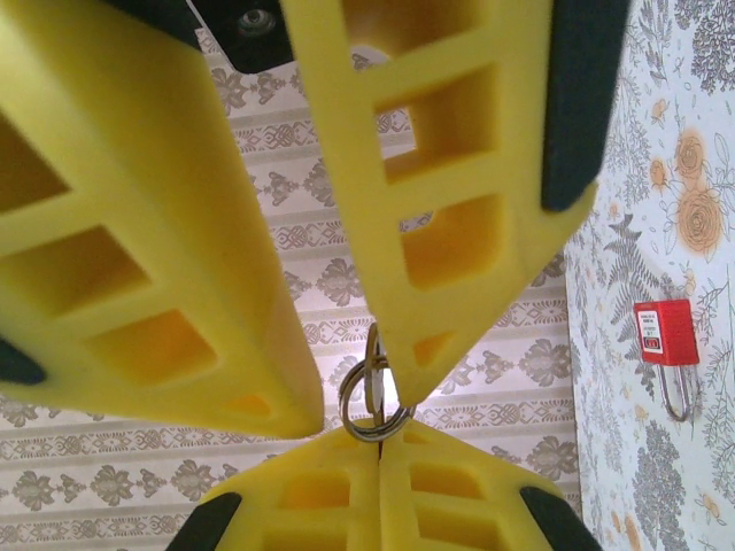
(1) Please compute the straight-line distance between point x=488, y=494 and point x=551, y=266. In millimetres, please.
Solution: 591 mm
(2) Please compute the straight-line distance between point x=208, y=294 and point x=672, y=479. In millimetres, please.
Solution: 433 mm
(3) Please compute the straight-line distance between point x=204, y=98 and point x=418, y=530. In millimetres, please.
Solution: 66 mm
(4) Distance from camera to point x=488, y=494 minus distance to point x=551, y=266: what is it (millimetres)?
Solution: -543 mm
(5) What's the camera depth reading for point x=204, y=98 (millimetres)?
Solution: 65 mm
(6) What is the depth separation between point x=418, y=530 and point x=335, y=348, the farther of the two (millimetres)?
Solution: 592 mm
